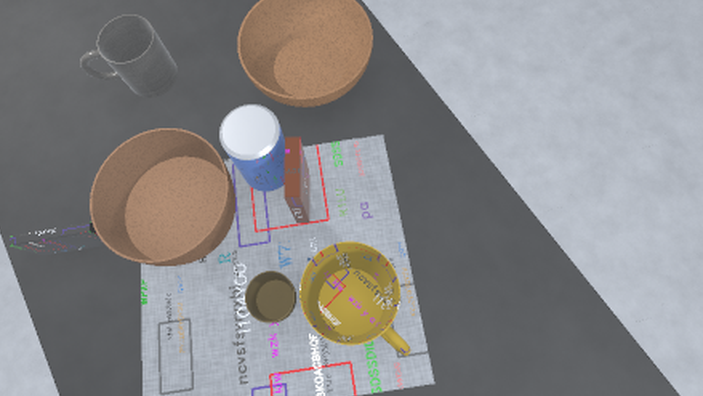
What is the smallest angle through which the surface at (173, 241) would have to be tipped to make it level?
0°
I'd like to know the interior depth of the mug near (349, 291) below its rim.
4.5 inches
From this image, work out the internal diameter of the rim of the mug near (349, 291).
3.7 inches
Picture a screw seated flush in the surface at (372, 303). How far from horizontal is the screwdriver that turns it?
90°
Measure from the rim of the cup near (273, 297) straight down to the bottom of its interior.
1.6 inches
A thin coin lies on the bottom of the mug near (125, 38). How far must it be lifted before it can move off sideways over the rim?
3.4 inches
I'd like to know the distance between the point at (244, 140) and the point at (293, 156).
2.2 inches
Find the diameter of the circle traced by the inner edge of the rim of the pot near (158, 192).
6.1 inches
